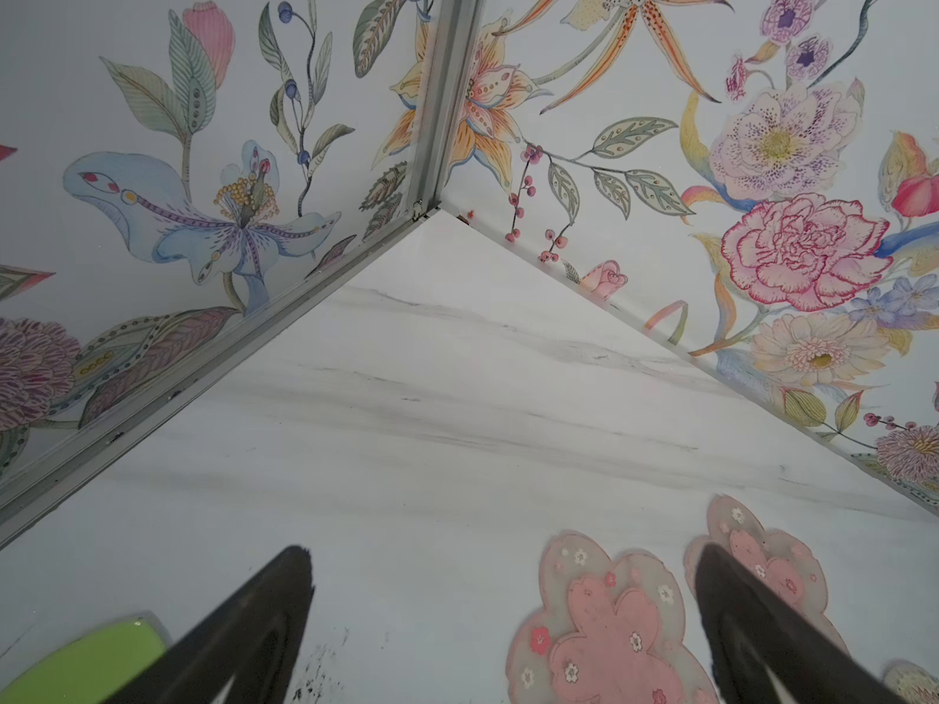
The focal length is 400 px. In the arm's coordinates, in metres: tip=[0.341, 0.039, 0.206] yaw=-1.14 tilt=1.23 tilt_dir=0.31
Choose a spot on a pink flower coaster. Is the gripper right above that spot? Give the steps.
Pink flower coaster: at (605, 632)
Going straight down, the gripper lands at: (390, 672)
Offset right in the image ≈ 0.146 m
Offset up in the image ≈ 0.024 m
Image right, in the arm's axes = (cos(yaw), sin(yaw)) = (cos(-1.14), sin(-1.14)) = (0.418, -0.909)
Image up, in the arm's axes = (-sin(yaw), cos(yaw)) = (0.909, 0.418)
Move = offset right × image right + offset up × image up = 0.146 × (0.418, -0.909) + 0.024 × (0.909, 0.418) = (0.083, -0.123) m
Goal = tip + move = (0.341, 0.039) + (0.083, -0.123) = (0.424, -0.084) m
Length of the move = √(0.083² + (-0.123)²) = 0.148 m
Lined up (within 0.02 m)? 0.148 ≥ 0.02, so no
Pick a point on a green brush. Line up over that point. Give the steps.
Green brush: at (85, 667)
Going straight down, the gripper lands at: (390, 672)
Offset right in the image ≈ -0.144 m
Offset up in the image ≈ -0.001 m
Image right, in the arm's axes = (cos(yaw), sin(yaw)) = (cos(-1.14), sin(-1.14)) = (0.418, -0.909)
Image up, in the arm's axes = (-sin(yaw), cos(yaw)) = (0.909, 0.418)
Move = offset right × image right + offset up × image up = -0.144 × (0.418, -0.909) + (-0.001) × (0.909, 0.418) = (-0.061, 0.130) m
Goal = tip + move = (0.341, 0.039) + (-0.061, 0.130) = (0.280, 0.169) m
Length of the move = √((-0.061)² + 0.130²) = 0.144 m
Lined up before moving (within 0.02 m)? 0.144 ≥ 0.02, so no
